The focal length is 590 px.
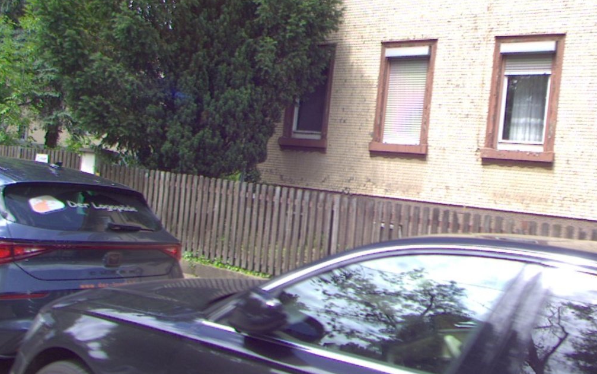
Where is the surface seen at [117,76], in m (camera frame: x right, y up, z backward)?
(-2.49, 1.47, -8.74)

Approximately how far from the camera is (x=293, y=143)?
35.9ft

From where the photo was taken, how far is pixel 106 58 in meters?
10.0

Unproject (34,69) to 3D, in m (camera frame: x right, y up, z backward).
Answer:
(-5.49, 2.38, -13.43)

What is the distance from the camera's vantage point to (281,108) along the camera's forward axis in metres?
9.72

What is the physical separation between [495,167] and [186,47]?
4922mm

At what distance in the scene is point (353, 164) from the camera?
33.4 ft

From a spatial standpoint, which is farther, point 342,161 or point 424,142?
point 342,161

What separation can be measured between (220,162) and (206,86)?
113 cm

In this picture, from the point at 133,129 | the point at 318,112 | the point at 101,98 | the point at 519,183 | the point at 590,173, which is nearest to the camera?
the point at 590,173

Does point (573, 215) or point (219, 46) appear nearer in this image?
point (573, 215)

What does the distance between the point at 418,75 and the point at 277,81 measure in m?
2.29

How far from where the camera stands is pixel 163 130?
9.39m

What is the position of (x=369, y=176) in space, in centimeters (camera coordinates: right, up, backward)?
(123, 18, -995)

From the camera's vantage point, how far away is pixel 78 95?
9416 mm

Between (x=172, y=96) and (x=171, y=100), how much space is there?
2.2 inches

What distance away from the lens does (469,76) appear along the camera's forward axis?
885 centimetres

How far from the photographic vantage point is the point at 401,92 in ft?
31.8

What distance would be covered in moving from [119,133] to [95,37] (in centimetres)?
155

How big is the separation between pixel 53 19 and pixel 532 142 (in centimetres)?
696

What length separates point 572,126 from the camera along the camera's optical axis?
7797 mm

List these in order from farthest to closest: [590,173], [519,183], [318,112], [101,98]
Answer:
1. [318,112]
2. [101,98]
3. [519,183]
4. [590,173]

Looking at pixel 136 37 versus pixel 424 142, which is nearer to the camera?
pixel 136 37
